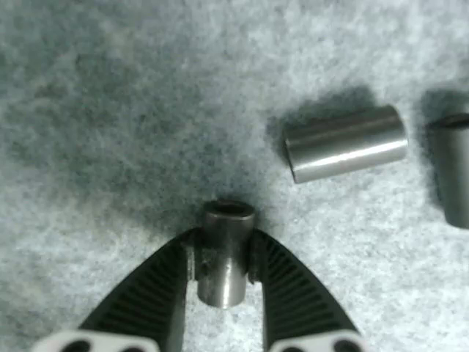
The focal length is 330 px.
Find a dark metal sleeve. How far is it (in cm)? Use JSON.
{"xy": [327, 148], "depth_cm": 9.6}
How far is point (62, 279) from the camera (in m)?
0.126
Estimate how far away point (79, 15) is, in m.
0.098
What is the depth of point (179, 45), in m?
0.100
